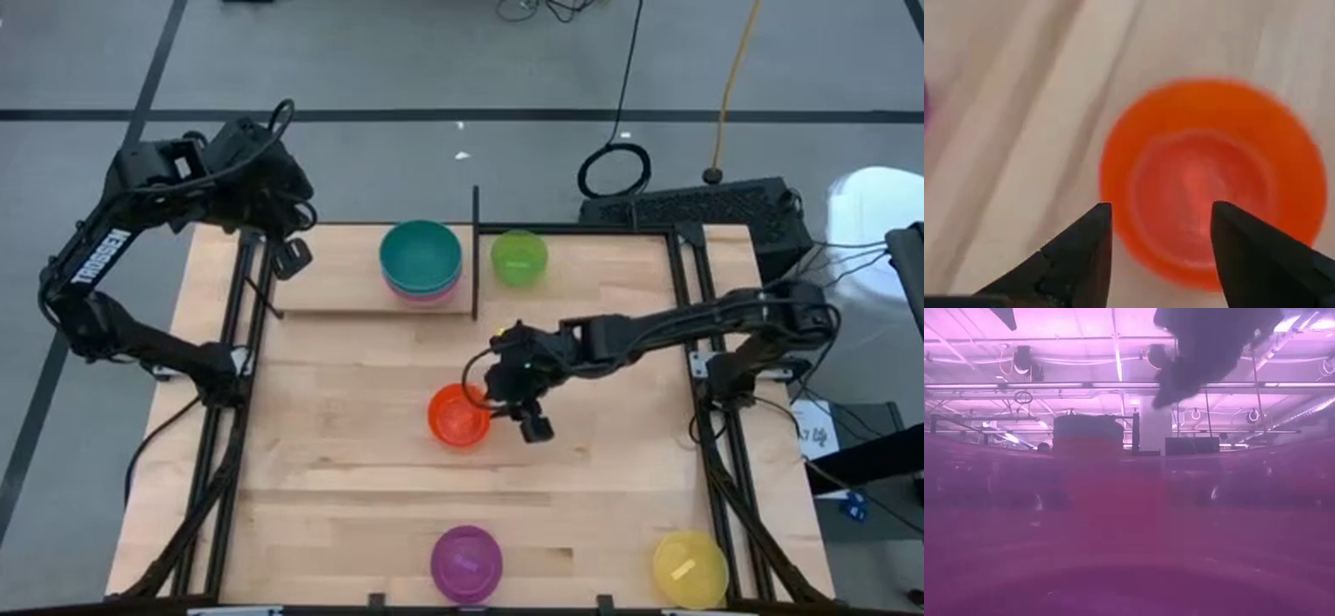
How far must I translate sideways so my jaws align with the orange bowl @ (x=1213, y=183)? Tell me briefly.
Best guess: 1.8 in to the right.
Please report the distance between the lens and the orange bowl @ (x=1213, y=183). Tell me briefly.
Looks like 9.6 in.
